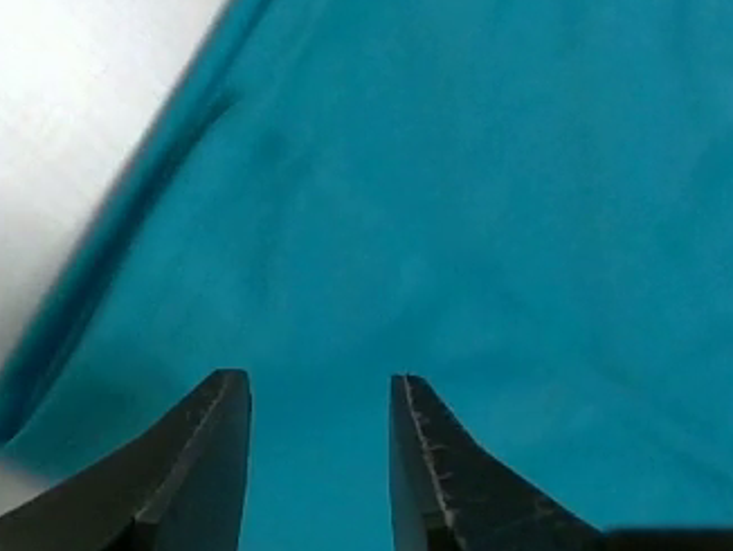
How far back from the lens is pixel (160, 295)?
Around 19.8 cm.

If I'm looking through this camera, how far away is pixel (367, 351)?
Around 23.9 cm.

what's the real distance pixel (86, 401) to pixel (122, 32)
Around 7.9 cm.

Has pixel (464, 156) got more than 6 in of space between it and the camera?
Yes.

